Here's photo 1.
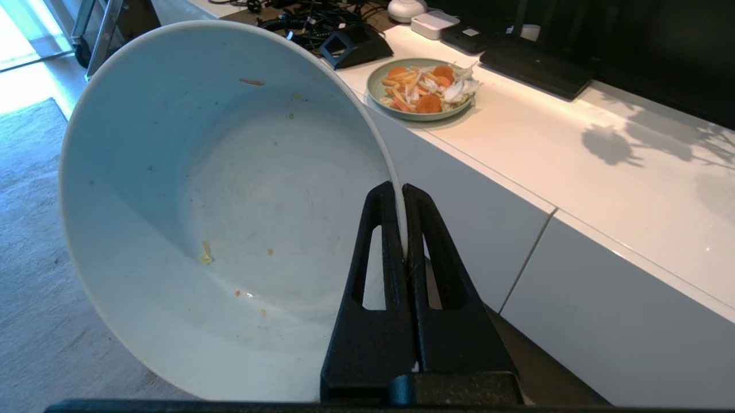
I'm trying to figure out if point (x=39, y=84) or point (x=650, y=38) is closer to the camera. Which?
Point (x=650, y=38)

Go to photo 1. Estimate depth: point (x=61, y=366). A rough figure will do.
77 centimeters

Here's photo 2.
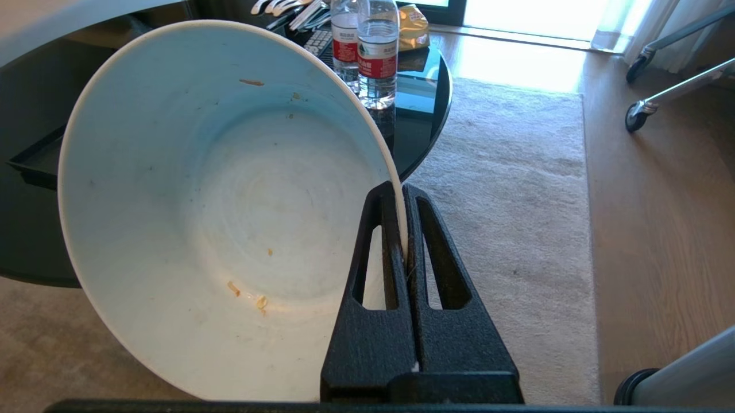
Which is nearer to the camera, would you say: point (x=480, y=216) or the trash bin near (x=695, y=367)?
The trash bin near (x=695, y=367)

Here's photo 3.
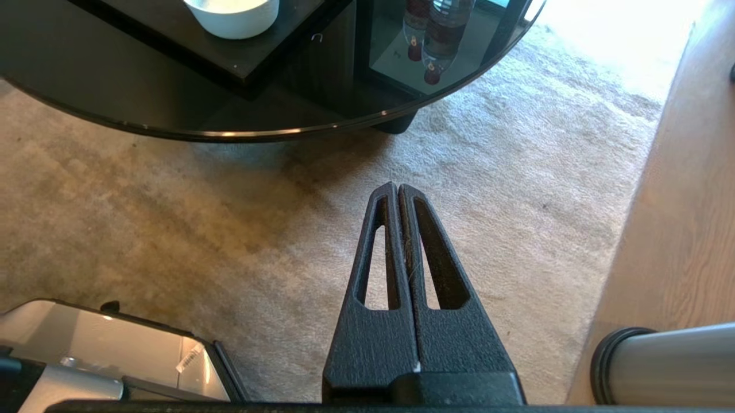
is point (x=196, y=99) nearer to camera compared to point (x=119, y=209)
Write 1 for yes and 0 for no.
1

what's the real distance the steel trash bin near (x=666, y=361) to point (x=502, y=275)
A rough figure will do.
30 centimeters

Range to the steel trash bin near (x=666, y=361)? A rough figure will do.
60 centimeters

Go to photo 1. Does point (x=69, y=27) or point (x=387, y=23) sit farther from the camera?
Point (x=69, y=27)

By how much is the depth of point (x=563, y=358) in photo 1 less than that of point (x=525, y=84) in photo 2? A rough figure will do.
84 centimeters

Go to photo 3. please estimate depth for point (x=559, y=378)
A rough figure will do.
71 centimeters

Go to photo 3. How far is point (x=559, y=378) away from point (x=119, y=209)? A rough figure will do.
98 centimeters

